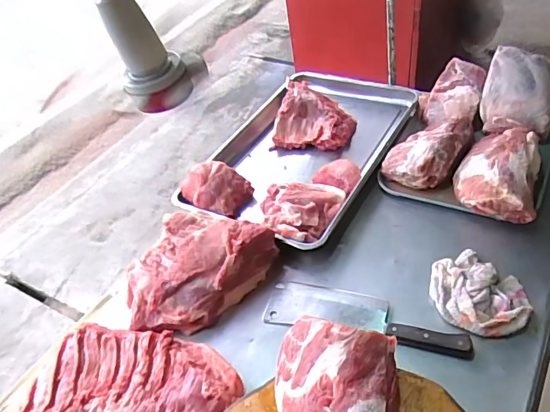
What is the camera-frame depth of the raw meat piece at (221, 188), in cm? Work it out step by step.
Opposite edges: (191, 169), (240, 209)
Real size across the view ~ 14.3 cm
Apparent size = sqrt((240 - 191)**2 + (209 - 169)**2) = 63 px
Focal length ~ 450 px
Depth = focal length * real size / apparent size = 450 * 14.3 / 63 = 102.1 cm
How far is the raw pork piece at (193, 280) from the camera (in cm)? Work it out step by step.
Opposite edges: (128, 270), (269, 270)
Real size across the view ~ 26.3 cm
Apparent size = 269 - 128 = 141 px
Depth = focal length * real size / apparent size = 450 * 26.3 / 141 = 83.9 cm
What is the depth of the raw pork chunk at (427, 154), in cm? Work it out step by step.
Opposite edges: (389, 181), (472, 126)
Real size across the view ~ 22.1 cm
Apparent size = sqrt((472 - 389)**2 + (181 - 126)**2) = 100 px
Depth = focal length * real size / apparent size = 450 * 22.1 / 100 = 99.5 cm
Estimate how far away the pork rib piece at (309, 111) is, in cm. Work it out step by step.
Opposite edges: (274, 122), (356, 122)
Real size across the view ~ 21.0 cm
Apparent size = 356 - 274 = 82 px
Depth = focal length * real size / apparent size = 450 * 21.0 / 82 = 115.2 cm
